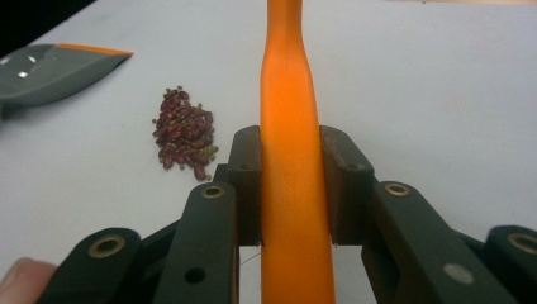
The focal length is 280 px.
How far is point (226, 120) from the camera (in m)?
0.263
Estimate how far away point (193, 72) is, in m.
0.328
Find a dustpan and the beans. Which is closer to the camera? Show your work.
Dustpan: at (56, 66), depth ≈ 40.8 cm
Beans: at (184, 131), depth ≈ 26.3 cm
Compare the depths: 26.3 < 40.8
Answer: beans
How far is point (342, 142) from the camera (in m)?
0.092
